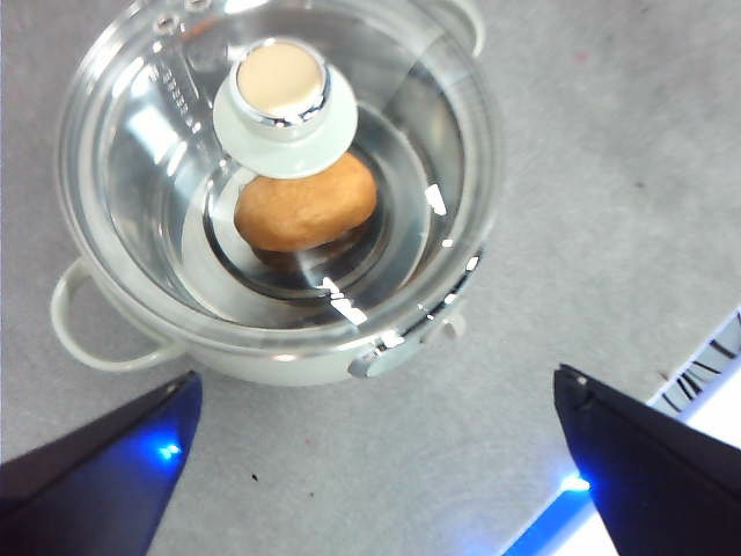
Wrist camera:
1. Describe the lid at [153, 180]'s position with the gripper's fingertips as the reference point: three values x, y, z in metres, camera axes x right, y down, z forward.
(-0.139, -0.088, 0.192)
2. How far is the orange-brown oval potato from the fingertips along the camera's axes (x right, y down, z forward)? Express x, y, z in metres as the signed offset from the fingertips to it.
(-0.056, -0.063, 0.168)
